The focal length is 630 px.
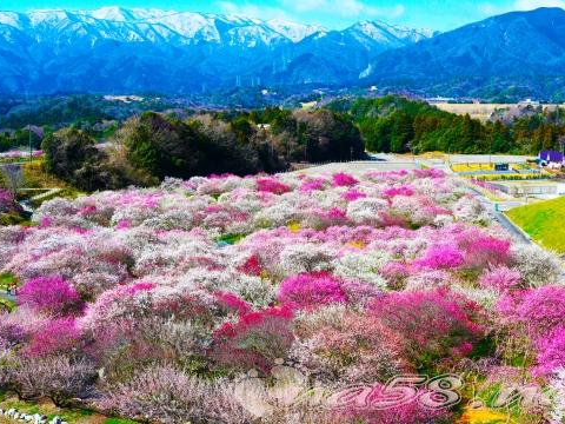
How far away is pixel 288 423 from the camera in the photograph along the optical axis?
15.9m

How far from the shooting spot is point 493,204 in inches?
2168

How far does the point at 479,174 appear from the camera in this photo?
7841 centimetres

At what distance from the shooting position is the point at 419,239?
35442 millimetres

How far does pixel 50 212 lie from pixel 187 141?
1142 inches

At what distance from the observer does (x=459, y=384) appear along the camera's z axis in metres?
20.0

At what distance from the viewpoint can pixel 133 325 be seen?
21517mm

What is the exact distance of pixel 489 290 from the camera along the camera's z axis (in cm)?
2686

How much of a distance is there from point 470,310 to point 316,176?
42599 mm

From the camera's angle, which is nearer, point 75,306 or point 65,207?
point 75,306

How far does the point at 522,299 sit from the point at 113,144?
171 ft

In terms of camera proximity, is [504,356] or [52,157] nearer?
[504,356]

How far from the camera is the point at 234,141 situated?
7860cm

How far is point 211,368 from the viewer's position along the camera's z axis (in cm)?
1975

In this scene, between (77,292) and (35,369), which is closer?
(35,369)

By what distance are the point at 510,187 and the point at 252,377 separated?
53.8 metres

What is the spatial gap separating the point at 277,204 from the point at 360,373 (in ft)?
97.5

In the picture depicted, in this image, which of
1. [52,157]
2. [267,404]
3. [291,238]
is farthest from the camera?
[52,157]

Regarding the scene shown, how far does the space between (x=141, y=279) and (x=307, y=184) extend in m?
34.3

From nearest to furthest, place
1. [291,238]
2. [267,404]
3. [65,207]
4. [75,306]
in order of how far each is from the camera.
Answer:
[267,404] < [75,306] < [291,238] < [65,207]

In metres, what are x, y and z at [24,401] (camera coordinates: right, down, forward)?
(-8.21, 6.01, 19.52)

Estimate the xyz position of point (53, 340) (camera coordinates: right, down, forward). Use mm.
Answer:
(-7587, 4275, 20405)

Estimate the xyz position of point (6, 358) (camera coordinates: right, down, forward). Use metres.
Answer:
(-9.54, 5.07, 21.20)
